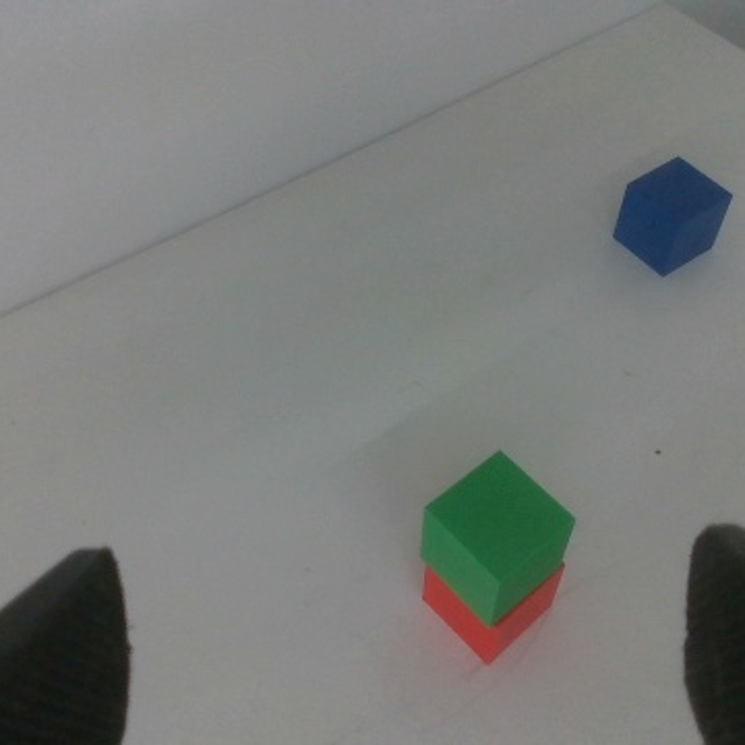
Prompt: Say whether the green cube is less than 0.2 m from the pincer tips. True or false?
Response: false

